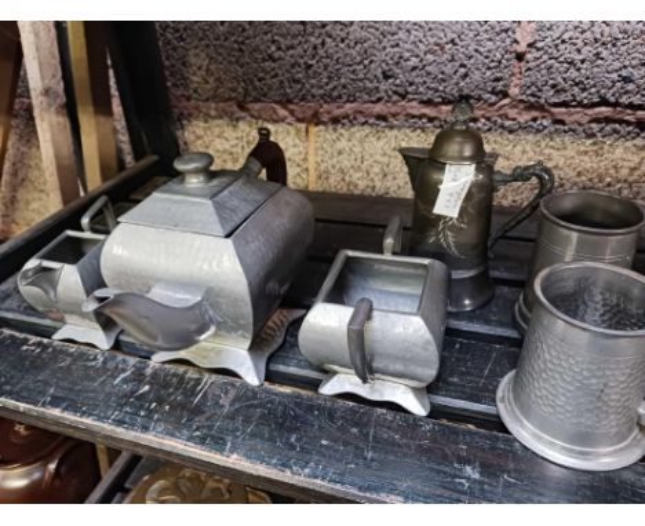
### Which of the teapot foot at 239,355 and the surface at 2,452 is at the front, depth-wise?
the teapot foot at 239,355

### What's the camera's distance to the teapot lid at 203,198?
0.604 metres

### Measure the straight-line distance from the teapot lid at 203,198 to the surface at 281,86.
0.339 metres

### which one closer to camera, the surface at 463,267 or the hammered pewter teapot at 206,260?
the hammered pewter teapot at 206,260

